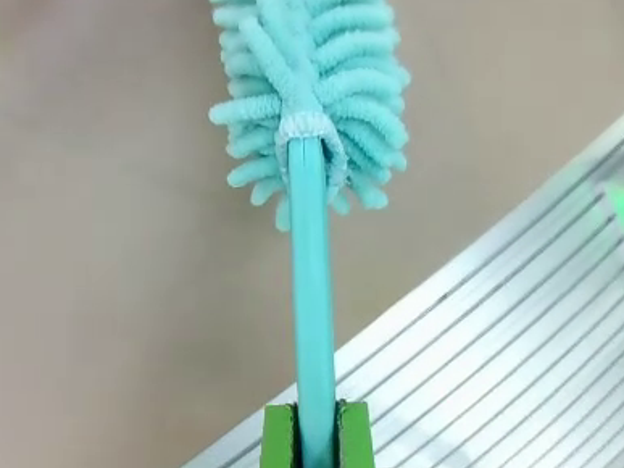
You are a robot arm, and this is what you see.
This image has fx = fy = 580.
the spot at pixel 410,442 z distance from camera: 595 millimeters
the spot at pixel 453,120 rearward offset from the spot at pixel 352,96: 275 millimeters
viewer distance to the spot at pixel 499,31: 437 millimeters
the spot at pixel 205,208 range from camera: 402 millimeters
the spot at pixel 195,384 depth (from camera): 407 millimeters
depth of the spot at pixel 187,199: 399 millimeters
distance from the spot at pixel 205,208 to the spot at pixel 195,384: 126 millimeters
